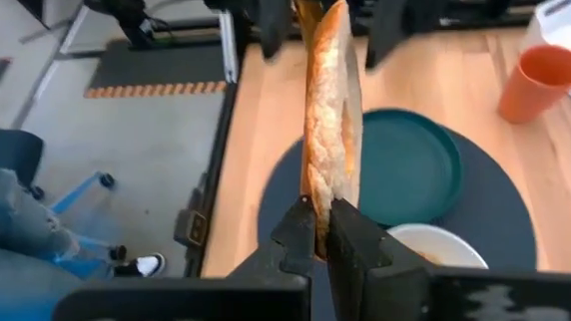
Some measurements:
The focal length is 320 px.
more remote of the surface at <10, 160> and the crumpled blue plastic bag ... no crumpled blue plastic bag visible
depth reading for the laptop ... laptop not visible
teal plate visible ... yes
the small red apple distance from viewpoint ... not in frame
